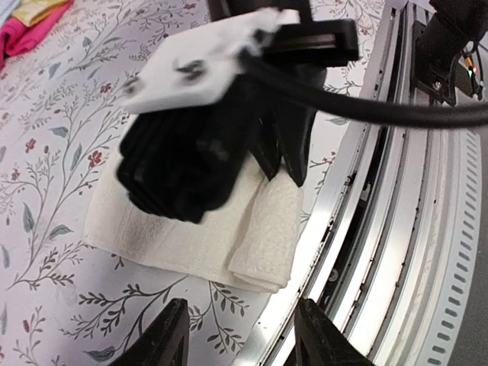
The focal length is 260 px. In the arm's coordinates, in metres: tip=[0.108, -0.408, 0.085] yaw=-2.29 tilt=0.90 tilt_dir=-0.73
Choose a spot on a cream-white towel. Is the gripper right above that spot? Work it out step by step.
Cream-white towel: at (255, 261)
Spot straight below the gripper: (241, 305)
Error right in the image ≈ 0.008 m
Error up in the image ≈ 0.027 m
Image right, in the arm's axes = (cos(yaw), sin(yaw)) = (cos(-2.29), sin(-2.29)) = (-0.659, -0.752)
Image up, in the arm's axes = (-sin(yaw), cos(yaw)) = (0.752, -0.659)
Move = error right × image right + error up × image up = 0.008 × (-0.659, -0.752) + 0.027 × (0.752, -0.659) = (0.015, -0.024) m
Target = tip + move = (0.108, -0.408) + (0.015, -0.024) = (0.123, -0.432) m
Distance to move = √(0.015² + (-0.024)²) = 0.028 m
Lined up (within 0.02 m)? 0.028 ≥ 0.02, so no
